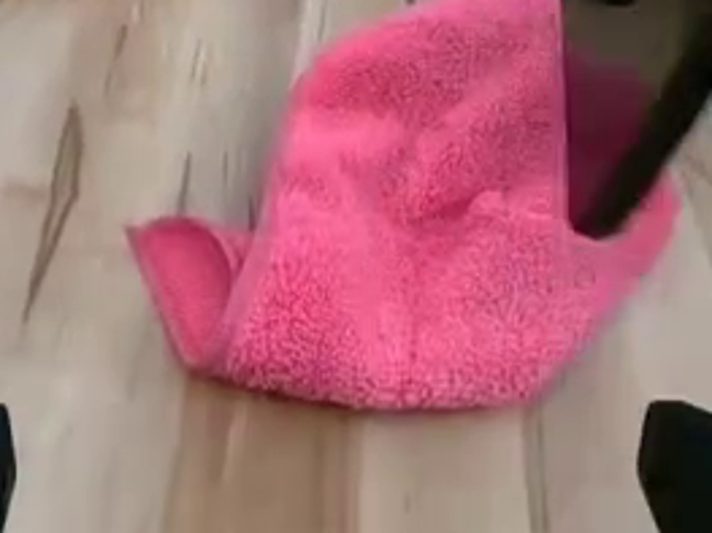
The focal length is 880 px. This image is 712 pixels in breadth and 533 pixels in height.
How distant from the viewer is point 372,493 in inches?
9.86

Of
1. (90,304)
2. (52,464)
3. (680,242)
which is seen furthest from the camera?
(680,242)

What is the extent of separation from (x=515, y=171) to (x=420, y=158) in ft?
0.104

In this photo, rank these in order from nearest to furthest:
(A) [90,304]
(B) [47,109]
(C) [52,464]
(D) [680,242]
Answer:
(C) [52,464] < (A) [90,304] < (B) [47,109] < (D) [680,242]

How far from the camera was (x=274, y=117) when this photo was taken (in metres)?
0.348

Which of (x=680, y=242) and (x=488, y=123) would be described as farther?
(x=680, y=242)

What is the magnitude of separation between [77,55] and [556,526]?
245 millimetres

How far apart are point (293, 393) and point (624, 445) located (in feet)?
0.359

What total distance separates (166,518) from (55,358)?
59 mm

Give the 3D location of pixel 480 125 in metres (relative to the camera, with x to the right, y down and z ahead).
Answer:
(0.039, -0.045, 0.293)

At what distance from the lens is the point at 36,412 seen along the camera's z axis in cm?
23.4

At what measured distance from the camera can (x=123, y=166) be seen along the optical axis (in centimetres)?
30.6

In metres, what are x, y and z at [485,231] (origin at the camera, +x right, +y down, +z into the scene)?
(0.041, -0.011, 0.294)

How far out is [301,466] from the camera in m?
0.249

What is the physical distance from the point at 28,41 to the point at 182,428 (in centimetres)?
18.1

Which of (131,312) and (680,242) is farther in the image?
(680,242)

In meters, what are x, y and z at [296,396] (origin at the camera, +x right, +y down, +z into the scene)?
(-0.019, 0.039, 0.264)

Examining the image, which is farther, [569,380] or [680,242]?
[680,242]

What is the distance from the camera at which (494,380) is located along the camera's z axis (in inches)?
11.03

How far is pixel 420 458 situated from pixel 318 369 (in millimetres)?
41

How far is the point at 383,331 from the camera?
0.271m

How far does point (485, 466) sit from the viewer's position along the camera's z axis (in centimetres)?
26.9

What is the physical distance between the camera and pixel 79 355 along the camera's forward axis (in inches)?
9.85
